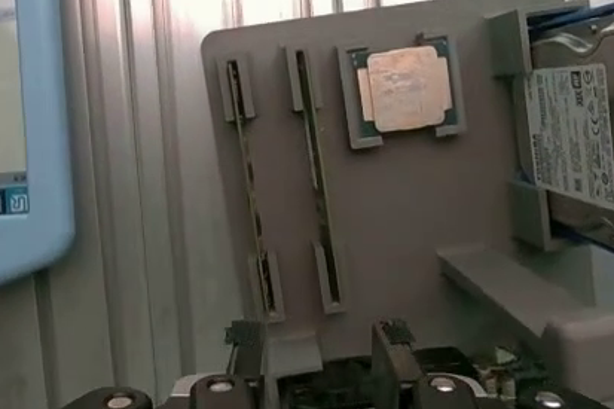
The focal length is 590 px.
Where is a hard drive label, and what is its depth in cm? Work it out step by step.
Position in the image: (567, 98)
Edge pixels: (564, 69), (577, 198)
Size in the image = sqrt((577 - 564)**2 + (198 - 69)**2) = 130 px
Real size ~ 6.0 cm
Depth = focal length * real size / size in the image = 590 * 6.0 / 130 = 27.2 cm
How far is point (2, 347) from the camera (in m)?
0.335
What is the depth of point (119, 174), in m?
0.330
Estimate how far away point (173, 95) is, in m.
0.329
